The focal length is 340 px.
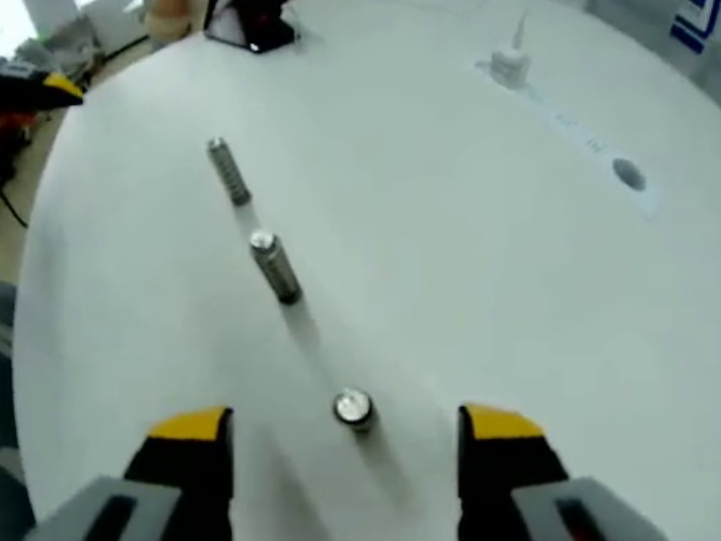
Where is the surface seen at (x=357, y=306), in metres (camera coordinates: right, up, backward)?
(-0.002, -0.021, -0.198)

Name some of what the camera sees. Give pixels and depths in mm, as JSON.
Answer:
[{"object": "end pin", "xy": [354, 410], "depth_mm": 115}]

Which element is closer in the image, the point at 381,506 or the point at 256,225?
the point at 381,506

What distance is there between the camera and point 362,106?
298mm

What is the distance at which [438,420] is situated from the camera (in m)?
0.163

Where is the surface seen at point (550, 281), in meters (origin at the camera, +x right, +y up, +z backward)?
(0.123, -0.008, -0.196)

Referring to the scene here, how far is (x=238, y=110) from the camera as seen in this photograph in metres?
0.314

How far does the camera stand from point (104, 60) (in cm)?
262.4

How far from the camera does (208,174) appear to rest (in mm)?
267

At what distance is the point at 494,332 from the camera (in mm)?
184

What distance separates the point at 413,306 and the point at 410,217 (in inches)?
2.58

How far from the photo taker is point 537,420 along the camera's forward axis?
156 mm

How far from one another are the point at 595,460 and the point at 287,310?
208 millimetres

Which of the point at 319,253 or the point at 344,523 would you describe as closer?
the point at 344,523

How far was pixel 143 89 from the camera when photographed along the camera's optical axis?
1.279 feet

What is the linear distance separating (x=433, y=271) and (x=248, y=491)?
0.550ft

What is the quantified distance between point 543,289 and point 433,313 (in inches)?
2.95

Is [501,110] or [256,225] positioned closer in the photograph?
[256,225]
